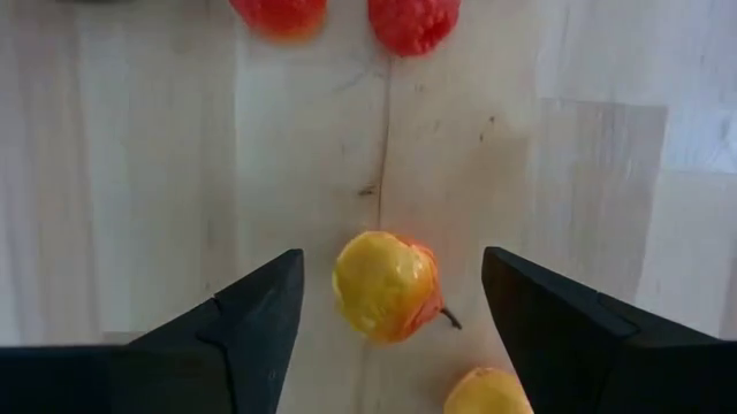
Q: Width of the yellow fruit @ (385, 274) please. (in cm) Number only.
A: 2.9
Q: Which is more close to camera, the short dark stem or the yellow fruit @ (385, 274)?
A: yellow fruit
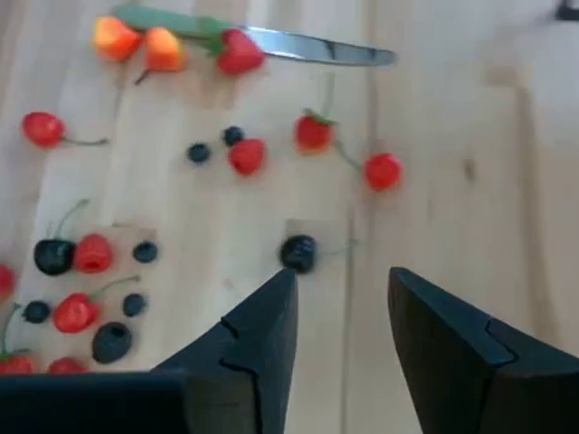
Q: Width of the small dark berry @ (299, 248) please. (in cm) Number only.
A: 2.3
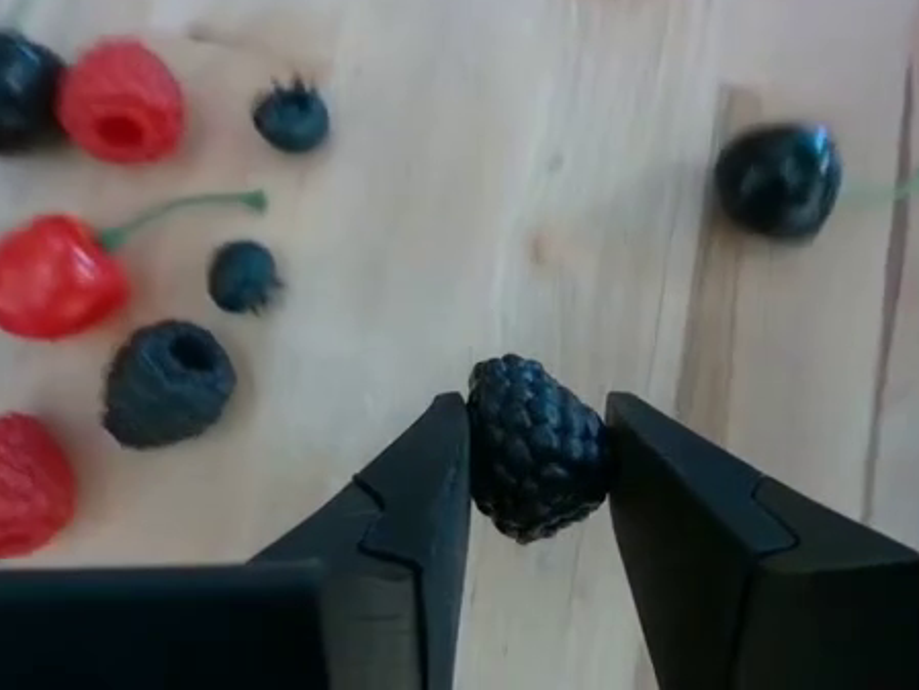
Q: Width of the dark cherry @ (780, 164) please. (in cm) Number only.
A: 2.4
